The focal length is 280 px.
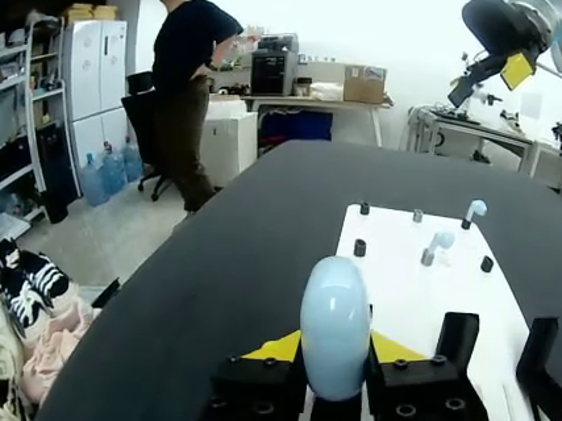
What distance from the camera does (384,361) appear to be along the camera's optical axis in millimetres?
75

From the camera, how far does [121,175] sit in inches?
99.95

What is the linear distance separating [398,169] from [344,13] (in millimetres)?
2839

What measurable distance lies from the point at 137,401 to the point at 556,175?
402.9cm

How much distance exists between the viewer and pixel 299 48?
8.869 feet

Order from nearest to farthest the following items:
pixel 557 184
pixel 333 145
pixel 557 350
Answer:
pixel 557 350 < pixel 333 145 < pixel 557 184

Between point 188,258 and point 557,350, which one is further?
point 188,258

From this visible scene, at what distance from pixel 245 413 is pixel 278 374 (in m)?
0.02

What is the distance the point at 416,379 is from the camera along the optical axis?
0.06 metres

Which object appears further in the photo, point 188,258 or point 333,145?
point 333,145

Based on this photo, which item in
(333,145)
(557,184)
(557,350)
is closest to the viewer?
(557,350)

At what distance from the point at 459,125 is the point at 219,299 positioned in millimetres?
2224

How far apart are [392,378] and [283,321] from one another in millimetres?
123

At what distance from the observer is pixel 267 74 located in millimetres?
2472

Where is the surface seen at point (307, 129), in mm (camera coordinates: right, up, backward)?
(247, 829, -2761)

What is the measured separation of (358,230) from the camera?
0.27 metres

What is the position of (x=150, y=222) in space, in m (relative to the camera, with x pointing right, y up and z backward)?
(-1.000, -0.078, -1.952)

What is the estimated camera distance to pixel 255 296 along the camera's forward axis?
0.668 feet

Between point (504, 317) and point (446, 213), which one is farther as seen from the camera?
point (446, 213)

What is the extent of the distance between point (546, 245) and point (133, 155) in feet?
10.42

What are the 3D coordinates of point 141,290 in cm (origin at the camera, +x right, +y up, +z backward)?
(-12.3, -6.4, -21.1)

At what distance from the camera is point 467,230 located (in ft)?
0.85

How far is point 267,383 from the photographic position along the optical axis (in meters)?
0.07
